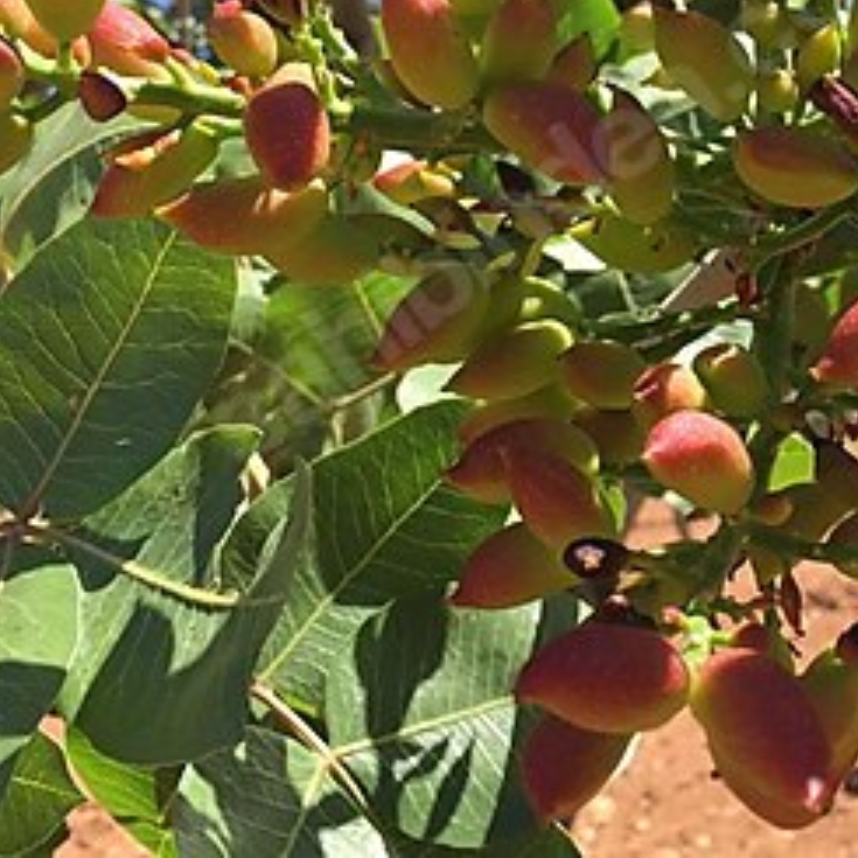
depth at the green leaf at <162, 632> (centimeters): 38.0
